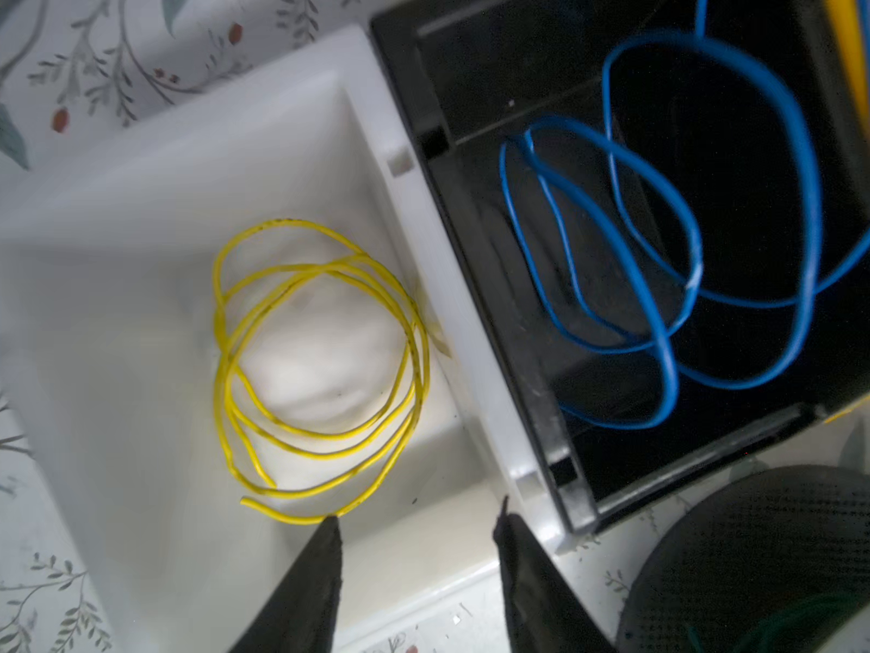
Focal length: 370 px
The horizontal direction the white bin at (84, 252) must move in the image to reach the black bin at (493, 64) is right.
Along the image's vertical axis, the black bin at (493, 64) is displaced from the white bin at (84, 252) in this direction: up.
